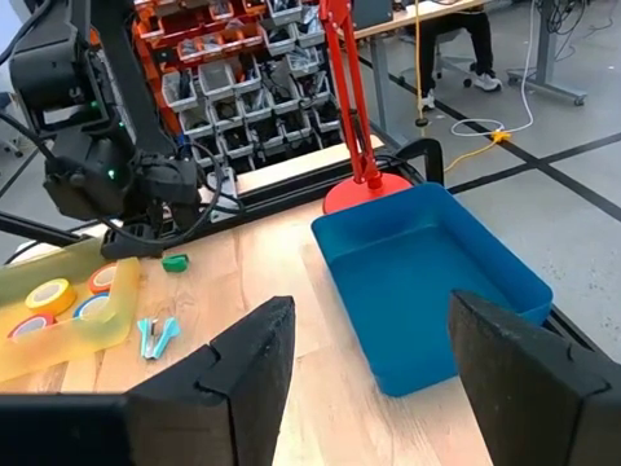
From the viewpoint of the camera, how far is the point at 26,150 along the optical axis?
14.324 feet

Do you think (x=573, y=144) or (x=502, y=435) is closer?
(x=502, y=435)

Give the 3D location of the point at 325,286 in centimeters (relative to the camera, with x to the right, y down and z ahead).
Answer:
(2.0, 7.1, 55.6)

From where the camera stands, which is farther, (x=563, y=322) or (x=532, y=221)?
(x=532, y=221)

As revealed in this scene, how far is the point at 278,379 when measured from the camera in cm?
8.5

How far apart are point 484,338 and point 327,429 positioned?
13.89 inches

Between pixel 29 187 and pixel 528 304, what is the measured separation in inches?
159.14

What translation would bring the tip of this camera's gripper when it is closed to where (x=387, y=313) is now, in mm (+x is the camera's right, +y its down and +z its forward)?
(76, 76, 383)

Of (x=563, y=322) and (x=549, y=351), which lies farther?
(x=563, y=322)

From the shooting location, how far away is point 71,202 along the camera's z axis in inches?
16.32

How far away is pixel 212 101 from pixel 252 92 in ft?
0.74

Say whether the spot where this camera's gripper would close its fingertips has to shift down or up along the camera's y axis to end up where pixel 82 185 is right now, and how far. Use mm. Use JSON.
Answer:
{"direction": "up", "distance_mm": 64}

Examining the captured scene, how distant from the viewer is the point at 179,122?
2.34 metres

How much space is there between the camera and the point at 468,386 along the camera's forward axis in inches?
3.62

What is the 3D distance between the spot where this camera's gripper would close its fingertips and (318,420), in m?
0.34

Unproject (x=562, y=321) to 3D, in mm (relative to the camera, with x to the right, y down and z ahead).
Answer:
(249, 88, 402)

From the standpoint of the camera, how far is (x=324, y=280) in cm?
56.6

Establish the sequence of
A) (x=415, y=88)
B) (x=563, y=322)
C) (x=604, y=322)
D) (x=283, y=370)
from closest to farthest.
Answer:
(x=283, y=370)
(x=563, y=322)
(x=604, y=322)
(x=415, y=88)

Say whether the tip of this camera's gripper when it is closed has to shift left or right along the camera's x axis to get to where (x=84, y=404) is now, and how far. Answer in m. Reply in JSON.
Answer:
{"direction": "left", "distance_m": 0.035}

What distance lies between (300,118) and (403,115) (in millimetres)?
962

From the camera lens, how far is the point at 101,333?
1.756 feet

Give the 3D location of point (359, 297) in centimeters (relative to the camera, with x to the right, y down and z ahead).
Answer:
(6.2, 8.0, 52.6)

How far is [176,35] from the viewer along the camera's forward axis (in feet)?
7.17

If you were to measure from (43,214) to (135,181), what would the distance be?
119.97 inches

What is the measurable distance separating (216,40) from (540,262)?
1.89m

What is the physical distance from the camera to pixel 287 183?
77.5 centimetres

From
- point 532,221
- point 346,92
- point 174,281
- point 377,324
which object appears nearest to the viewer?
point 377,324
